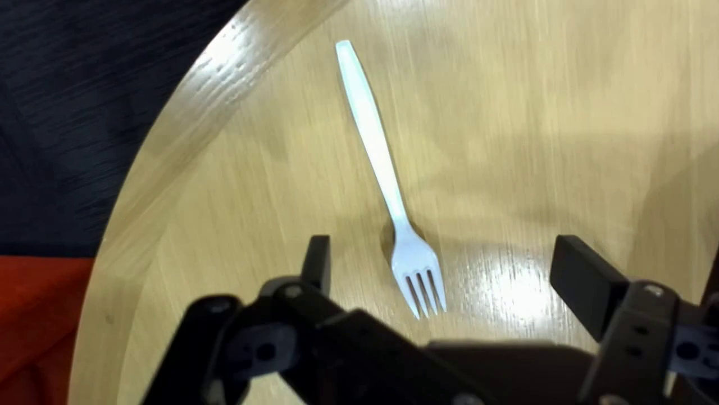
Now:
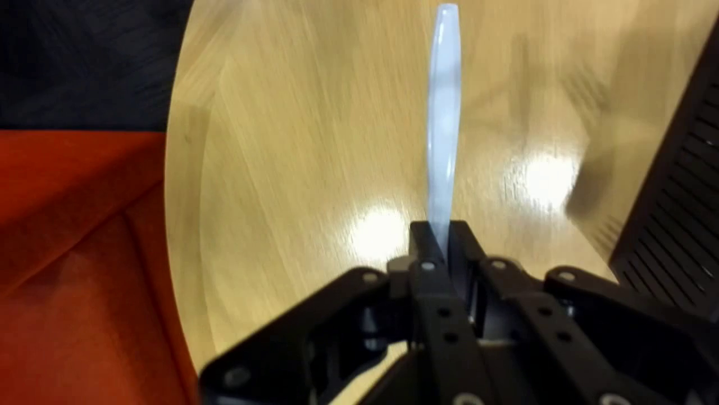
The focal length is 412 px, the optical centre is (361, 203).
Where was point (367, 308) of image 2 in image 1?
on the gripper
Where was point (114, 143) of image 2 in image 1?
[39, 275]
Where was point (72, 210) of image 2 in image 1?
out of view
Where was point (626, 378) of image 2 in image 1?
on the gripper
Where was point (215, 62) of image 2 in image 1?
[155, 228]
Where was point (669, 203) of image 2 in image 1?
out of view
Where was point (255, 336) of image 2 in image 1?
on the gripper
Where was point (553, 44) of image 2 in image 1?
[565, 220]
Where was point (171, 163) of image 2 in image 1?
[83, 348]
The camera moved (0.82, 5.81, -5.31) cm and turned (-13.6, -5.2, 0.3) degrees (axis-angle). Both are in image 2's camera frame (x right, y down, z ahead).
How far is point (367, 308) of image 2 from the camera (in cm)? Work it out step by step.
Match in image 1: it moves with the camera, so can't triangulate
Estimated depth ≈ 11.4 cm
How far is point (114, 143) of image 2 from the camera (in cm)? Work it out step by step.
Match in image 1: (39, 275)
Lens distortion: small
Without the rotation = (39, 275) rotated by (13.6, 5.2, -0.3) degrees = (99, 176)
Shift in y = 176 - 143 = 33 px
Pixels from centre = 176 - 203 = -27 px
Depth = (focal length × move down - pixels from centre × move ahead) / shift = (412 × 5.81 - (-27) × (-5.31)) / 33 = (2393.72 - 143.37) / 33 = 2250.35 / 33 = 68.2 cm
